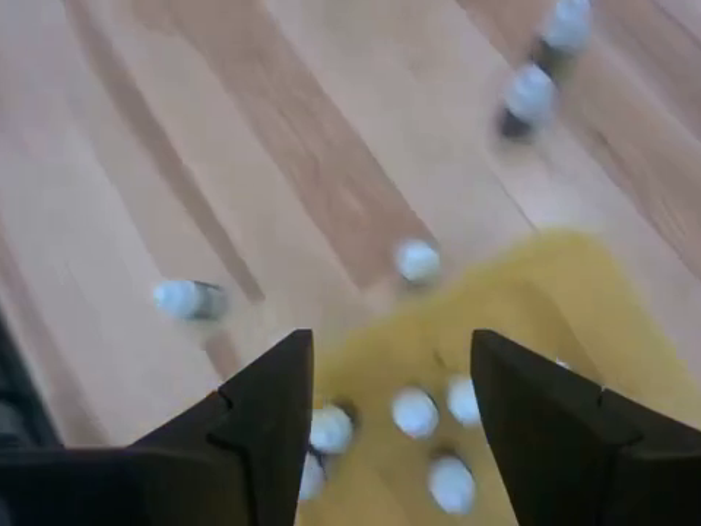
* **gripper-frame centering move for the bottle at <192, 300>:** 8.5 cm to the left, then 3.9 cm down
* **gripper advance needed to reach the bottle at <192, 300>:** 10.9 cm
